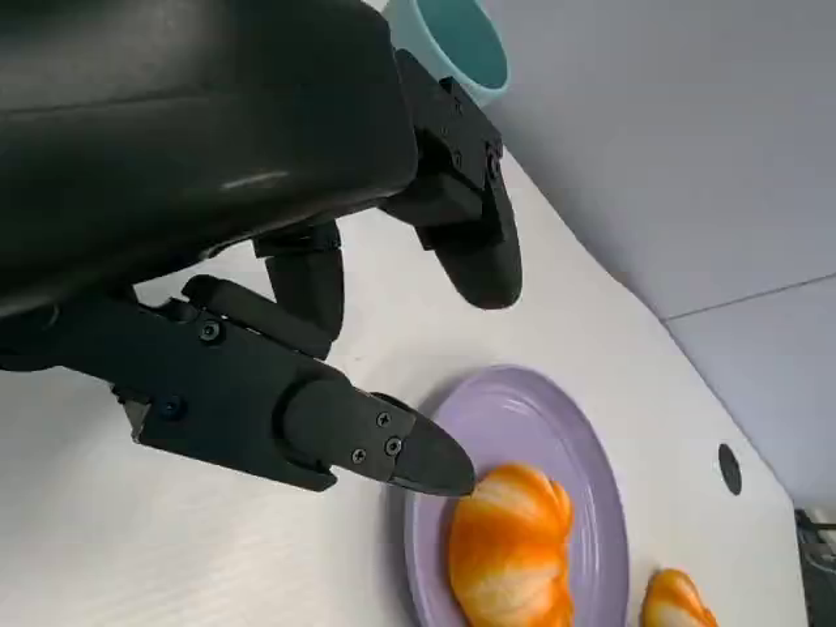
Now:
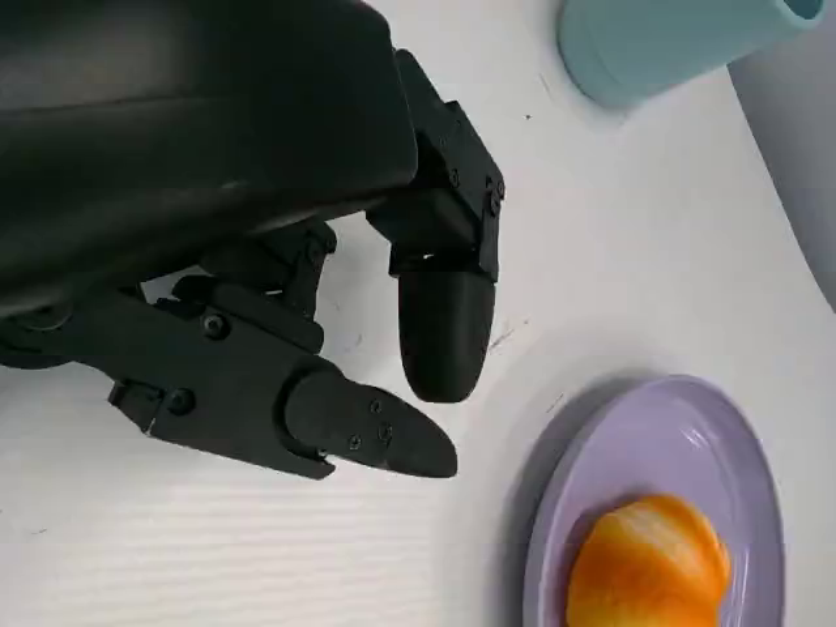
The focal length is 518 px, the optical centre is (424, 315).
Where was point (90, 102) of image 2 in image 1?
on the gripper
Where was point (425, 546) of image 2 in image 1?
[315, 564]
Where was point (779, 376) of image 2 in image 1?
[588, 345]
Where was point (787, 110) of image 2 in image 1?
[541, 136]
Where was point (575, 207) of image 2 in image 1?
[383, 251]
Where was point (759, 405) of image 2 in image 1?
[577, 372]
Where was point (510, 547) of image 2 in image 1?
[391, 545]
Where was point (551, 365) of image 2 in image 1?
[392, 385]
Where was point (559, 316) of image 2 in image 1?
[389, 344]
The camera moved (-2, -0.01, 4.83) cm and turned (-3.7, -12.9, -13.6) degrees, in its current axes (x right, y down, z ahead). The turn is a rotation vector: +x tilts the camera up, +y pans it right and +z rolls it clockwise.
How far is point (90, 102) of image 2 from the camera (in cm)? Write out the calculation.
Same point in image 1: it moves with the camera, so can't triangulate
Depth by eye ≈ 5.4 cm
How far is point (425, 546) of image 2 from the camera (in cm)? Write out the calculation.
Same point in image 1: (315, 564)
Lens distortion: small
With the camera's turn undone = (315, 564) rotated by (3.7, 12.9, 13.6) degrees = (385, 500)
Shift in y = 500 − 546 = -46 px
Pixels from centre = 500 − 315 = 185 px
Depth = (focal length × move down − pixels from centre × move ahead) ÷ shift = (518 × (-0.01) − 185 × 4.83) ÷ (-46) = (-5.18 − 893.55) ÷ (-46) = -898.73 ÷ (-46) = 19.5 cm
